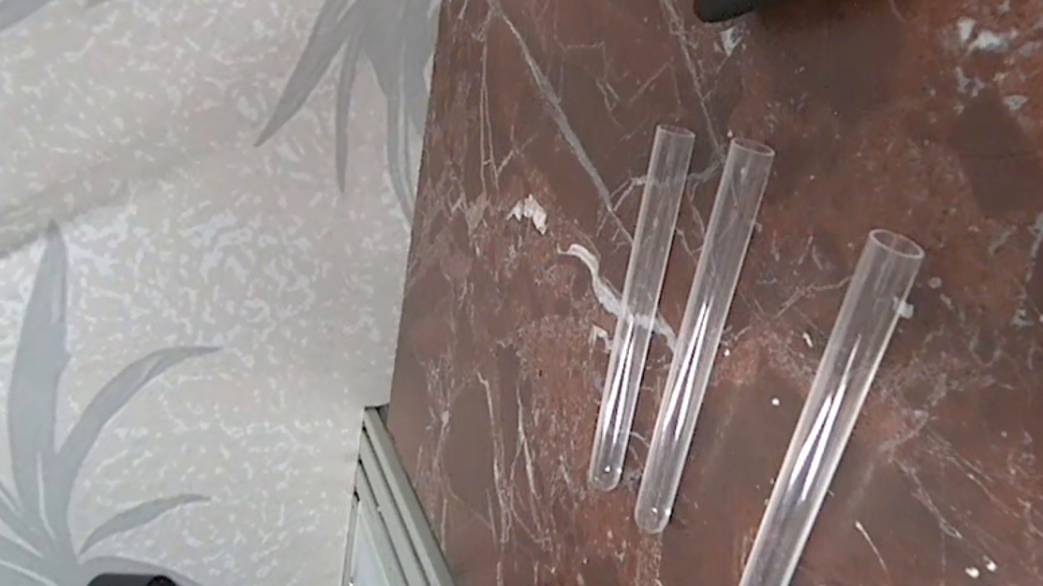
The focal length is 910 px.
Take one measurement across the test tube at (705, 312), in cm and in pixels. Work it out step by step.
Real span: about 15.2 cm
Edge pixels: (646, 529), (753, 142)
Span in the image = sqrt((753 - 646)^2 + (529 - 142)^2) = 402 px
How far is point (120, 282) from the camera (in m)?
0.678
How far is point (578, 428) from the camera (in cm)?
43.1
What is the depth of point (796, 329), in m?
0.295
